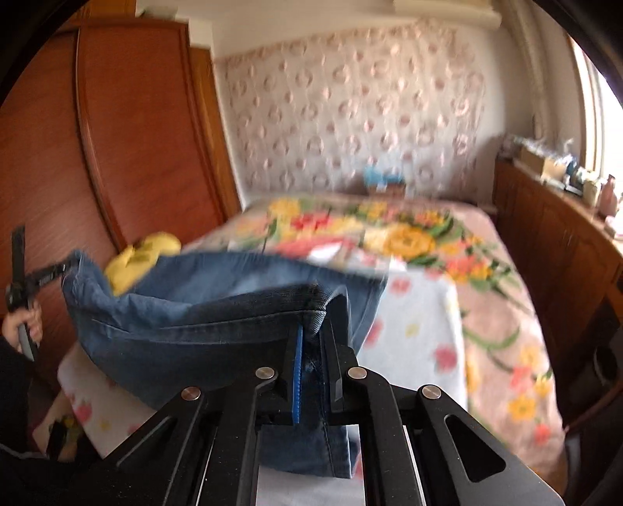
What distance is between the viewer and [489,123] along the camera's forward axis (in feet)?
3.934

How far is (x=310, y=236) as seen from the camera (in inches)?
41.08

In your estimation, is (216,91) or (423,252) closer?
(423,252)

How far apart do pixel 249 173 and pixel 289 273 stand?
208.3 cm

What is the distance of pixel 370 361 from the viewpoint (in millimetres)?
241

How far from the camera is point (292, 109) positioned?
1.691 metres

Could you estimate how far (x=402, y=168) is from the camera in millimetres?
1706

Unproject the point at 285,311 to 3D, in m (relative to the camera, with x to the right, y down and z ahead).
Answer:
(-0.012, 0.024, 0.130)

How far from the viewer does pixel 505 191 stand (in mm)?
1269

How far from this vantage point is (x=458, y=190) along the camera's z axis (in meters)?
1.587

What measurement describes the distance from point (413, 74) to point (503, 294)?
1.665 m

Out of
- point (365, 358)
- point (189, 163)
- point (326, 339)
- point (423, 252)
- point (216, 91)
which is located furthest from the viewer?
point (216, 91)

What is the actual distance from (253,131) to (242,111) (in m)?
0.236

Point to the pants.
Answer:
(201, 310)

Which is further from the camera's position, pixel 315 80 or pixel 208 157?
pixel 315 80

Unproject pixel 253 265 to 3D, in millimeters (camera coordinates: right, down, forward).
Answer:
(-91, -4, 398)

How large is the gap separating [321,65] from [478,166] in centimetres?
146.8

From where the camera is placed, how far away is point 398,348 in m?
0.246
